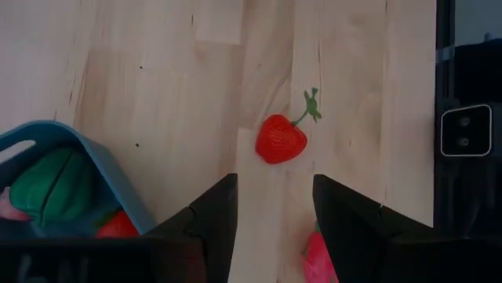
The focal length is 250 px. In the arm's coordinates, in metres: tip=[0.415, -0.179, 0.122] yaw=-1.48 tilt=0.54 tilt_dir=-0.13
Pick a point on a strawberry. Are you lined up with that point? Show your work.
Strawberry: pixel (280, 139)
Spot straight below the gripper: (247, 189)
Error right in the picture ≈ 0.023 m
Error up in the picture ≈ 0.040 m
Picture right, in the arm's axes = (cos(yaw), sin(yaw)) = (cos(-1.48), sin(-1.48)) = (0.091, -0.996)
Picture up, in the arm's axes = (-sin(yaw), cos(yaw)) = (0.996, 0.091)
Move = error right · picture right + error up · picture up = 0.023 · (0.091, -0.996) + 0.040 · (0.996, 0.091) = (0.042, -0.019) m
Goal = tip + move = (0.415, -0.179) + (0.042, -0.019) = (0.457, -0.198) m
Length of the move = √(0.042² + (-0.019)²) = 0.046 m
Lined up (within 0.02 m)? 0.046 ≥ 0.02, so no
